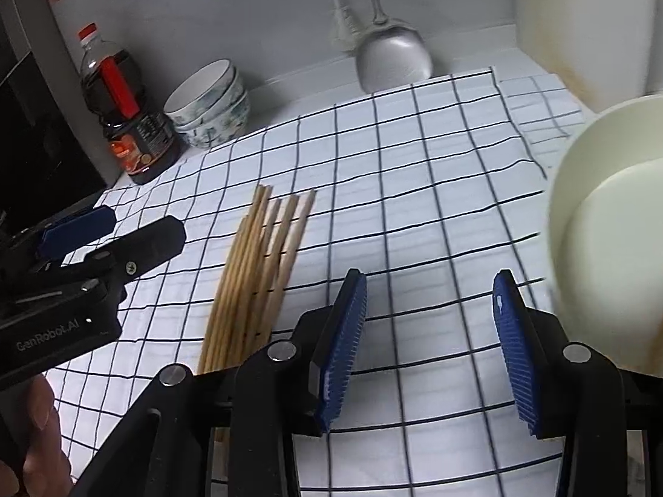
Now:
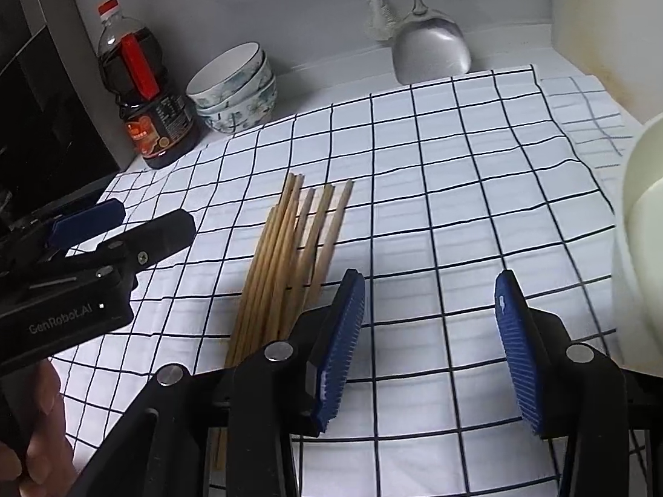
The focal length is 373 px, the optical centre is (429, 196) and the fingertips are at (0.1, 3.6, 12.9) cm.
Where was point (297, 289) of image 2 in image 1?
[262, 294]
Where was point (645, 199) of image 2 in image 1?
[594, 195]
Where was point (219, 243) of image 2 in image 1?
[196, 253]
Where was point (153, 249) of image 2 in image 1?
[142, 258]
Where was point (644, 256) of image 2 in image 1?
[590, 253]
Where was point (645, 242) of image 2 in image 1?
[591, 240]
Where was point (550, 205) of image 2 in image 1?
[500, 206]
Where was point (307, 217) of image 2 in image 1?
[273, 226]
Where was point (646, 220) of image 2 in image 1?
[594, 217]
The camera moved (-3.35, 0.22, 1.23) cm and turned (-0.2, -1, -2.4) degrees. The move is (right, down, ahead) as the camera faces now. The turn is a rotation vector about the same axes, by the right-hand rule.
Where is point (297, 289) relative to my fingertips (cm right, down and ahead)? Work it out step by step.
In image 1: (262, 294)
Lens distortion: too large to triangulate
Depth by eye: about 26.1 cm
Right of the camera: about -9.8 cm
Down from the camera: about 6.9 cm
From the fingertips = (right, down, depth) - fingertips = (-9.8, 6.9, 26.1) - (0.1, 3.6, 12.9) = (-9.9, 3.3, 13.2) cm
Between the fingers? no
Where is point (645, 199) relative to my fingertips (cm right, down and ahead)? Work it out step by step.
In image 1: (594, 195)
Lens distortion: too large to triangulate
Depth by eye: about 24.3 cm
Right of the camera: about 16.0 cm
Down from the camera: about 0.2 cm
From the fingertips = (right, down, depth) - fingertips = (16.0, 0.2, 24.3) - (0.1, 3.6, 12.9) = (15.9, -3.4, 11.4) cm
Between the fingers? no
